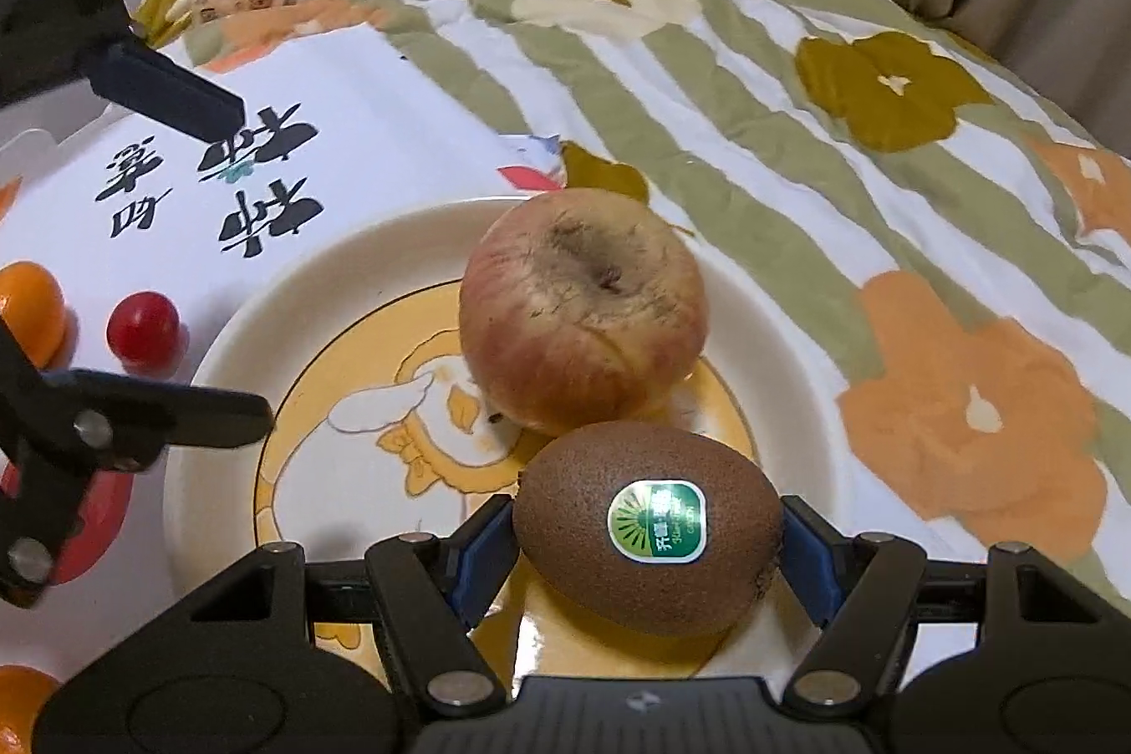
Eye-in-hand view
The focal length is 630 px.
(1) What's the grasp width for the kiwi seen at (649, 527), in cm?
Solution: Around 5.6 centimeters across.
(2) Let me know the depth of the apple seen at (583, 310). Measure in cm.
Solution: I'd say 15.1 centimeters.
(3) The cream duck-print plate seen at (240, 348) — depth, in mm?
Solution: Somewhere near 170 millimeters.
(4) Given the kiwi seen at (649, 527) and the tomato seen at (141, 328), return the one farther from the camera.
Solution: The tomato lies farther out.
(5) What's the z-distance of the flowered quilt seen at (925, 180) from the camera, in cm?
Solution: That's 58.2 centimeters.
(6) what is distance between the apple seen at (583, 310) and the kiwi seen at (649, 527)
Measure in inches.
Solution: Around 2.3 inches, point to point.
